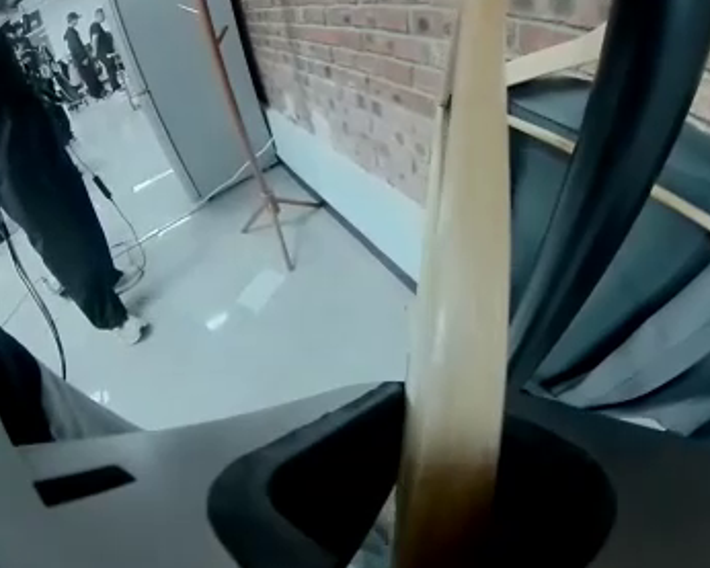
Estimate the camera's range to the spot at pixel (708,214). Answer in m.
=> About 0.12 metres
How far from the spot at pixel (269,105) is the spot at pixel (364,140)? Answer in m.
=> About 0.96 metres
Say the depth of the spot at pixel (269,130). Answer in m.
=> About 1.64 metres
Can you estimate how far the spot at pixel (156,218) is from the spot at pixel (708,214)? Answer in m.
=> About 2.15 metres
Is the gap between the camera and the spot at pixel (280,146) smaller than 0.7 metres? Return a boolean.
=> False
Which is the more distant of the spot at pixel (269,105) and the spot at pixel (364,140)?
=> The spot at pixel (269,105)
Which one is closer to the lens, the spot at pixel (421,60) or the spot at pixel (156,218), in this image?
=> The spot at pixel (421,60)
